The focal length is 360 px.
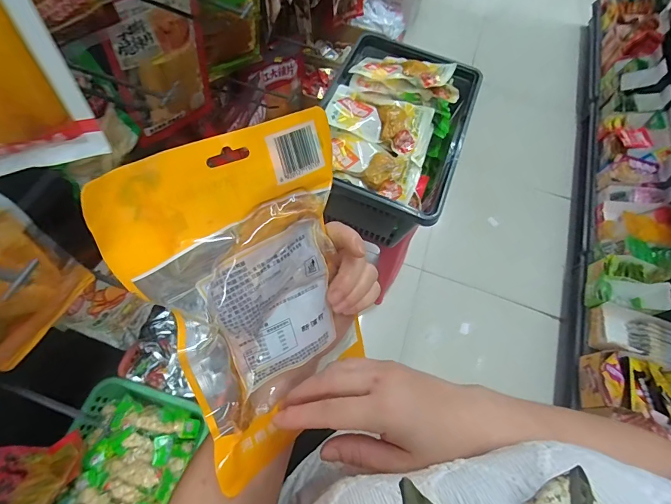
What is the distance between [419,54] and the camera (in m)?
0.890

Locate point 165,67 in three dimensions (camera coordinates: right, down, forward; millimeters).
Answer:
(-290, -313, 612)

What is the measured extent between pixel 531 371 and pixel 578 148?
40.28 inches

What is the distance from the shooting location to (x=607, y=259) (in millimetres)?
1214

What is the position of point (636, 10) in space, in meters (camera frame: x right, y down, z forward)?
(1.543, -1.237, 1.843)

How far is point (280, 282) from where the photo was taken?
0.237 m

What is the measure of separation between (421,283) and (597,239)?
2.262 ft

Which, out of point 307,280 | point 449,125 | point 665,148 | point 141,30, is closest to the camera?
point 307,280

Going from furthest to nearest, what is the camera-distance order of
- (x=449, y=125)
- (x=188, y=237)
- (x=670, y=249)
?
(x=670, y=249) > (x=449, y=125) > (x=188, y=237)

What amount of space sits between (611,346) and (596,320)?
10.1 cm

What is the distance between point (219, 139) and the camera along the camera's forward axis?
193mm

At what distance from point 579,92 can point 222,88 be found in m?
1.822

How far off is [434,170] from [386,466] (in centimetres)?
79.1

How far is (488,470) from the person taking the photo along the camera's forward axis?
0.676 feet

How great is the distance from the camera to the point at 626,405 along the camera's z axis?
40.44 inches

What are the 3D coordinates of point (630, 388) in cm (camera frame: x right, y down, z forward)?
(85.9, 39.8, 104.9)

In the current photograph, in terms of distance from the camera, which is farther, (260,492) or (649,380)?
(649,380)

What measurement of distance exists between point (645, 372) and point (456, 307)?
0.554 meters

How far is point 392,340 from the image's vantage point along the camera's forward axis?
1.273m

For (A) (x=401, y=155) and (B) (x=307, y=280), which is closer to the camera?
(B) (x=307, y=280)

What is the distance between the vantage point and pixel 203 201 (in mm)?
203

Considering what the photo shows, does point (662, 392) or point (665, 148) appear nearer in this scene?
point (662, 392)

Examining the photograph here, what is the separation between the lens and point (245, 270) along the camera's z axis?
0.215 m
